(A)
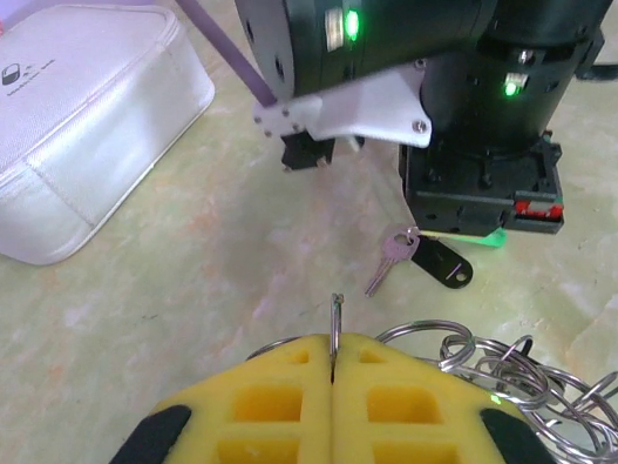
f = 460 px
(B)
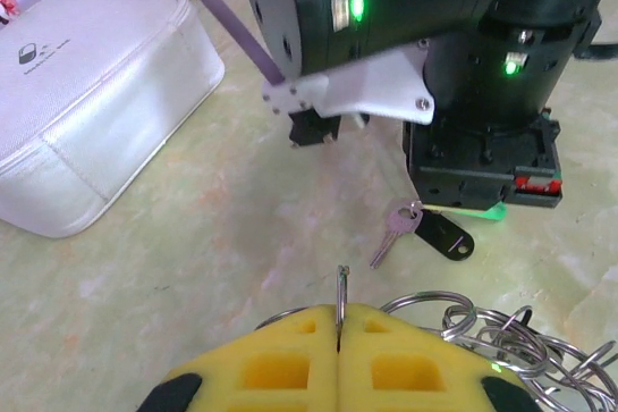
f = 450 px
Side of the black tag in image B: right.
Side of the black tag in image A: right.
